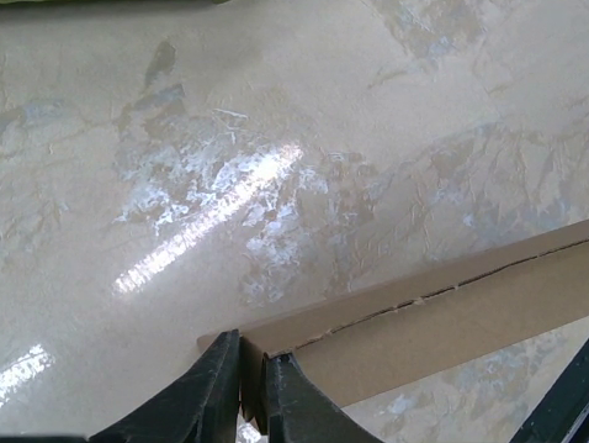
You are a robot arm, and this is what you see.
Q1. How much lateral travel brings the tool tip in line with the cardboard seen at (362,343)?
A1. 1.3 in to the right.

